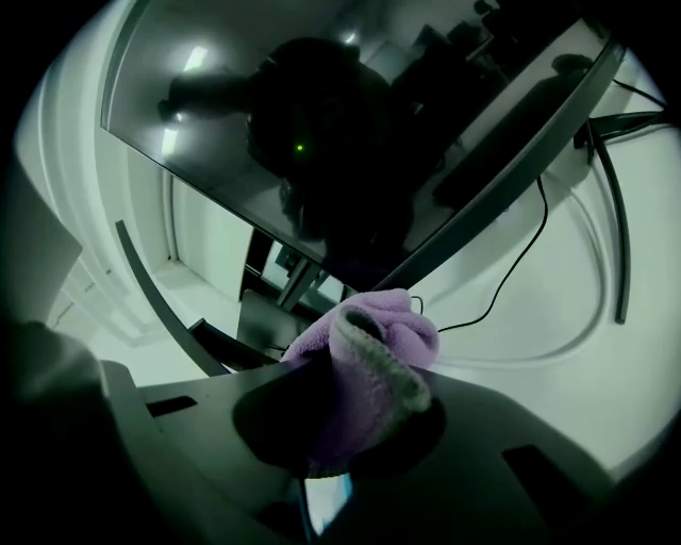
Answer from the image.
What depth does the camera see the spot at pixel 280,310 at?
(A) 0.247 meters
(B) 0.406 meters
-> B
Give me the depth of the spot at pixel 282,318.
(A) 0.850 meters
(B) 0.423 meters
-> B
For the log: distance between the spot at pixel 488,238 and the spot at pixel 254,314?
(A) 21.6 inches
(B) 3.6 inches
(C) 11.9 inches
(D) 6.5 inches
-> A
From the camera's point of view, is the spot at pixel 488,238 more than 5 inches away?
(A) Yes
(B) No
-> A
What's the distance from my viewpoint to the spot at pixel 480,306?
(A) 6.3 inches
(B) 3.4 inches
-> A
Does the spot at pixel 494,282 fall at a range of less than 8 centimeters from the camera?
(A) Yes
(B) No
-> B
